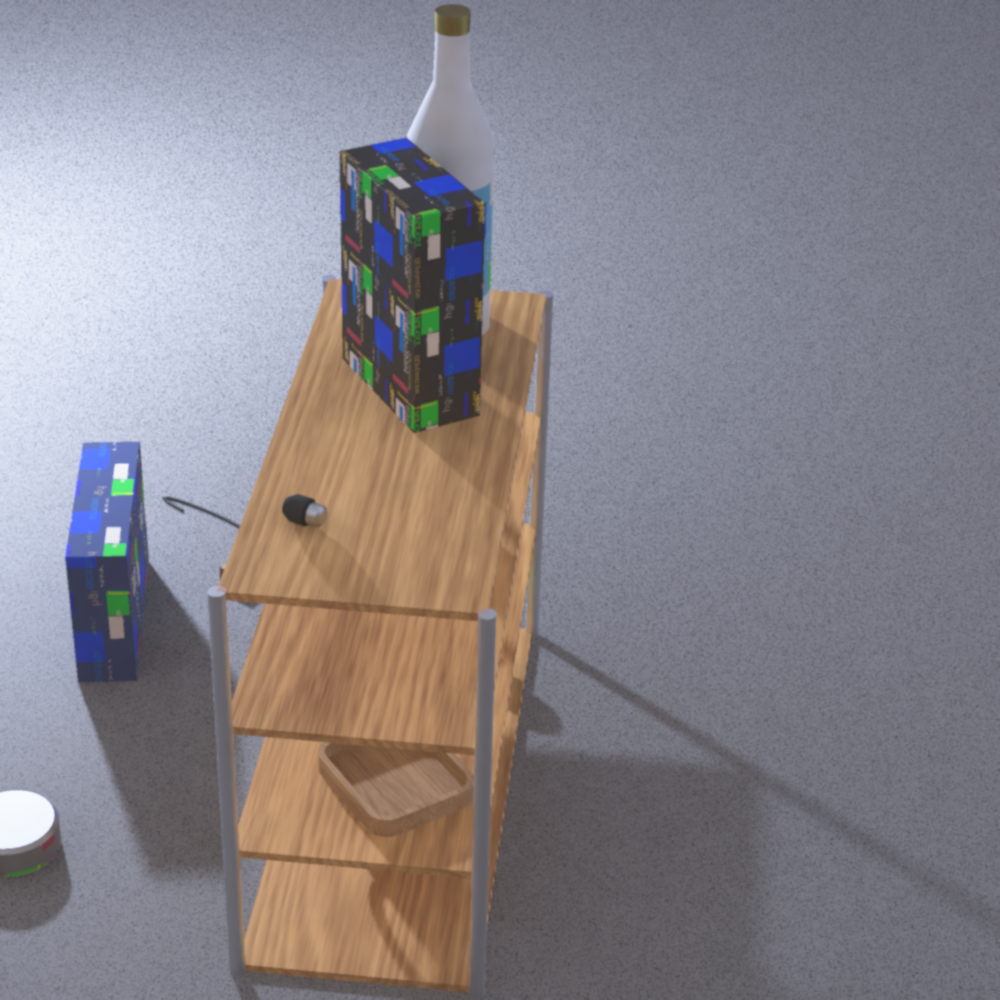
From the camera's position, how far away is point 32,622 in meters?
2.30

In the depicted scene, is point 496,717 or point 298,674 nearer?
point 298,674

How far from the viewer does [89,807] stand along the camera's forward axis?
2.07 m

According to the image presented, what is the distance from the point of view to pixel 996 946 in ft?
6.39

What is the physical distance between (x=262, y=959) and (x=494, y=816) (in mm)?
274

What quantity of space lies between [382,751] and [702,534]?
25.96 inches

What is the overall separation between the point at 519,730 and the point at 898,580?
1.617 ft

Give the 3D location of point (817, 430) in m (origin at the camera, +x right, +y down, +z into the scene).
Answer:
(0.382, -0.084, 2.659)

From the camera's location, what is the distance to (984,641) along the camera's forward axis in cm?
231.8

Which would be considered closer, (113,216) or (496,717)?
(496,717)

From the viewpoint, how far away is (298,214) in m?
3.10

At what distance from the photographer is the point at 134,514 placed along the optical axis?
2.23 meters

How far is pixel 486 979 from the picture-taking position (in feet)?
6.23

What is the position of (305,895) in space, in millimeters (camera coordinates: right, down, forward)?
(-173, 352, 1967)

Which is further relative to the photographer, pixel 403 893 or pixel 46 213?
pixel 46 213

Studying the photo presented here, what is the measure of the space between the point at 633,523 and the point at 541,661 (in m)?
0.28

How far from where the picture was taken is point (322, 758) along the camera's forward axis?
6.209 ft
